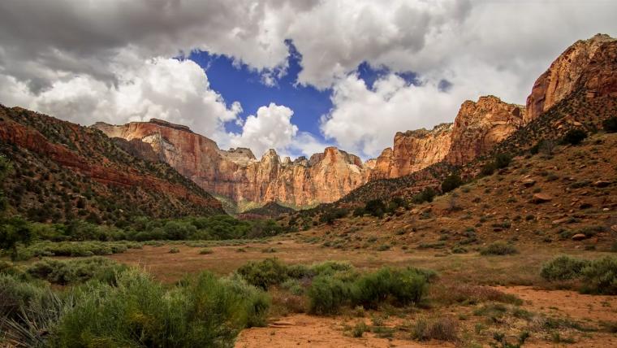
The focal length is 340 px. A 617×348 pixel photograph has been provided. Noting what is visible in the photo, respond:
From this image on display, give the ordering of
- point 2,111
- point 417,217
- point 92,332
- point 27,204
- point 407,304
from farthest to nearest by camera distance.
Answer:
point 2,111
point 27,204
point 417,217
point 407,304
point 92,332

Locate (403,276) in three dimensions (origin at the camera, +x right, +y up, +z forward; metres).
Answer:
(3.15, -3.37, 11.23)

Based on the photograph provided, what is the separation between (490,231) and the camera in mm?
26969

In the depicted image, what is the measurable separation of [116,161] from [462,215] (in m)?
76.0

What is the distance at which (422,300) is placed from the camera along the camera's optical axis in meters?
11.0

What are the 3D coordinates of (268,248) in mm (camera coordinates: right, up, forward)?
(-4036, -7461, 34094)

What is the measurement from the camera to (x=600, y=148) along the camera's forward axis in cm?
3228

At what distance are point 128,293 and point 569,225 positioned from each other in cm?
2749

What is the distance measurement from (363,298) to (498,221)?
871 inches

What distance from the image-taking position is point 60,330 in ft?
12.0

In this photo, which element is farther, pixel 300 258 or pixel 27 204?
pixel 27 204

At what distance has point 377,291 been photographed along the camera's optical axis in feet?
35.9

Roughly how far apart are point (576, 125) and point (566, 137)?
11.0 meters

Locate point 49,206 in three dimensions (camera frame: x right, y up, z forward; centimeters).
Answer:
(-3613, -447, 4728)

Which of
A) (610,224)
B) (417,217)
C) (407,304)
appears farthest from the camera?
(417,217)

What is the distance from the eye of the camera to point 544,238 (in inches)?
884

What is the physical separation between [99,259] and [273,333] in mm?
15137

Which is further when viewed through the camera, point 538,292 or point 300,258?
point 300,258

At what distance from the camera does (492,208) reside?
1229 inches

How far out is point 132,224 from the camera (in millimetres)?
56469

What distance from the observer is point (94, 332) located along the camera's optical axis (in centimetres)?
358

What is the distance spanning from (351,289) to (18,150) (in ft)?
205

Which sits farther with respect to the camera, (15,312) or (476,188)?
(476,188)
